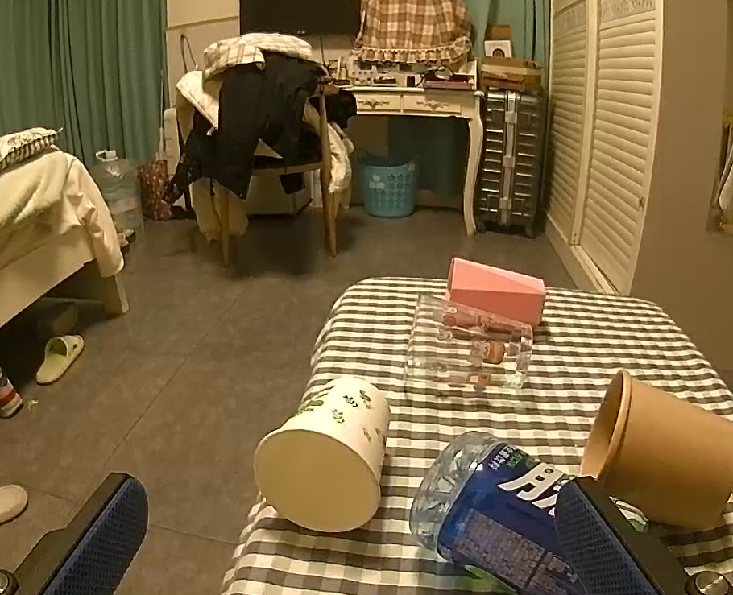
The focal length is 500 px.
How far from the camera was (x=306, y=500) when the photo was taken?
0.254 m

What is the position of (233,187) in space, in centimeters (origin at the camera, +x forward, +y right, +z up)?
(179.2, -49.4, 42.0)

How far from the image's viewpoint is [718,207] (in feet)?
3.597

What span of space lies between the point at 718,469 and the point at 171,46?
3304mm

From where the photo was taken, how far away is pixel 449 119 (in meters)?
2.452

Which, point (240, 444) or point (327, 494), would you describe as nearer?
point (327, 494)

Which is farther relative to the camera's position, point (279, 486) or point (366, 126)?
point (366, 126)

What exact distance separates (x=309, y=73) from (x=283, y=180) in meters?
0.853

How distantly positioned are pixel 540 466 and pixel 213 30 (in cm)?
305.9

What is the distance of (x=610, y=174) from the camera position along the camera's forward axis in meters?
1.554

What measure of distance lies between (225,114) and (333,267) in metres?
0.743

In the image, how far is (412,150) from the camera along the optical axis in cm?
263.0

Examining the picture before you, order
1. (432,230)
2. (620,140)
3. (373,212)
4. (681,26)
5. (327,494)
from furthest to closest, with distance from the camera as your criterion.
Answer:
(373,212) → (432,230) → (620,140) → (681,26) → (327,494)

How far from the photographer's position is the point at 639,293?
125.3 cm

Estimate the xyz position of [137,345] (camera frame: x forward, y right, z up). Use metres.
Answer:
(1.417, -0.709, -0.141)

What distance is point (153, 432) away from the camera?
3.472ft

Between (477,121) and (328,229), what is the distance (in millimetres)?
872

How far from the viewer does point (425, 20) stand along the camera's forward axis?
2274 millimetres

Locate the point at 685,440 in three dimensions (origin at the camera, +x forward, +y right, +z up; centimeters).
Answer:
(22.6, 17.8, -7.5)

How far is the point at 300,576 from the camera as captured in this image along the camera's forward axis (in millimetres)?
231

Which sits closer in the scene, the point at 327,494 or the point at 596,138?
the point at 327,494

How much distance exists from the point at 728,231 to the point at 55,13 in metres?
3.931

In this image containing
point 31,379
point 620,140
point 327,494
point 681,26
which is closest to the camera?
point 327,494
